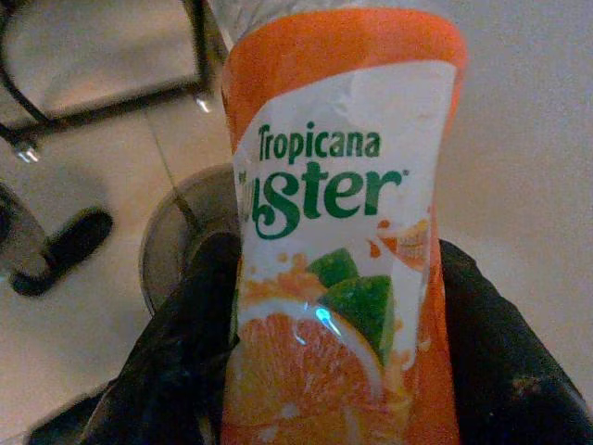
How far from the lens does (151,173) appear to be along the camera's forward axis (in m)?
0.689

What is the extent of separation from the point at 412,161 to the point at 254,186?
0.089ft

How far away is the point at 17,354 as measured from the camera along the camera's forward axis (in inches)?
24.15

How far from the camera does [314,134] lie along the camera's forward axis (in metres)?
0.061

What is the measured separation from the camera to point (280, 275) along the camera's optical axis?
6.2cm

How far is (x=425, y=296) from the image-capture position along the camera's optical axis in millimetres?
64

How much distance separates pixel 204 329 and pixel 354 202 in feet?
0.108

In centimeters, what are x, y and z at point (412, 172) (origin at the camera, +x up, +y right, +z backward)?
(0.7, 1.9, -6.1)

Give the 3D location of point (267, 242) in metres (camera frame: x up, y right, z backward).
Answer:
(-0.004, -0.005, -0.063)

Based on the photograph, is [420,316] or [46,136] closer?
[420,316]

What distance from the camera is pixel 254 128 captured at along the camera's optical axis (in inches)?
2.62

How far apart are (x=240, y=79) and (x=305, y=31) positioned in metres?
0.015

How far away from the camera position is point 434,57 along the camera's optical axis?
6.2 cm

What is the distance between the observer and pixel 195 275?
0.073 m

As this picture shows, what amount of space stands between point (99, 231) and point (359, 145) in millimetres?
696

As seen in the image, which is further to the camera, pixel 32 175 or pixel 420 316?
pixel 32 175

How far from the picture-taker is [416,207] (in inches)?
2.43

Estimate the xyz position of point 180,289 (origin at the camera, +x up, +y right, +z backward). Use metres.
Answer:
(-0.014, -0.022, -0.071)

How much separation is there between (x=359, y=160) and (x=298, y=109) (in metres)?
0.013

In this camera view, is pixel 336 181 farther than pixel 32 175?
No
